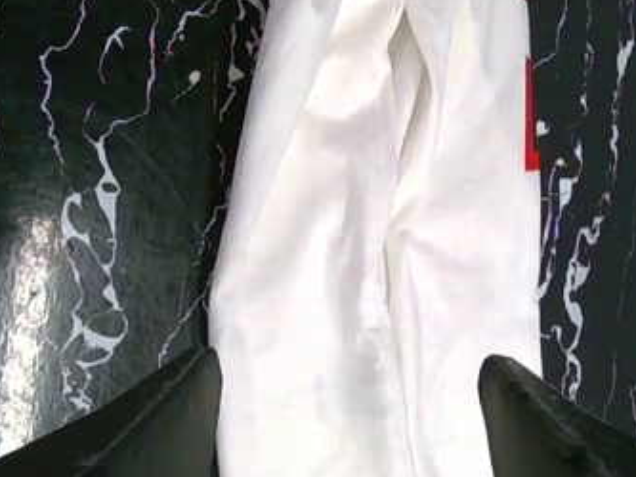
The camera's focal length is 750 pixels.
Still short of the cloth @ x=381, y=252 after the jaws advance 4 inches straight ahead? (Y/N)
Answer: Y
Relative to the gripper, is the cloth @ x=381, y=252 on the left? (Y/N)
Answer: N
